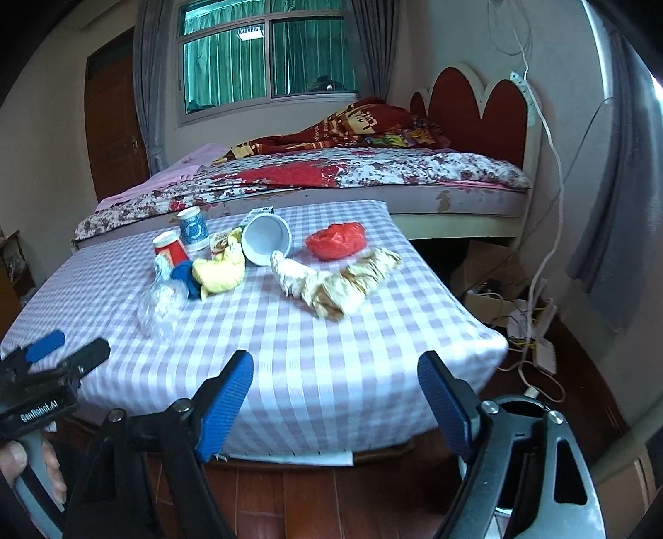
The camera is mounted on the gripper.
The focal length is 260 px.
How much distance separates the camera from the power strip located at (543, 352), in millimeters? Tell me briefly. About 641 millimeters.
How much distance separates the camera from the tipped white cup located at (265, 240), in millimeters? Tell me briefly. About 411 millimeters.
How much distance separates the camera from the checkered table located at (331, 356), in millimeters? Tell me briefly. About 248 millimeters.
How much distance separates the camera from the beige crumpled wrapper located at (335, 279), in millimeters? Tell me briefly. About 304 millimeters.
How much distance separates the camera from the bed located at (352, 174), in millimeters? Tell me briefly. About 703 millimeters.
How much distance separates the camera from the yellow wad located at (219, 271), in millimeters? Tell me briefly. About 334 millimeters.
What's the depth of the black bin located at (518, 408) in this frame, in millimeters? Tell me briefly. 357 millimeters.
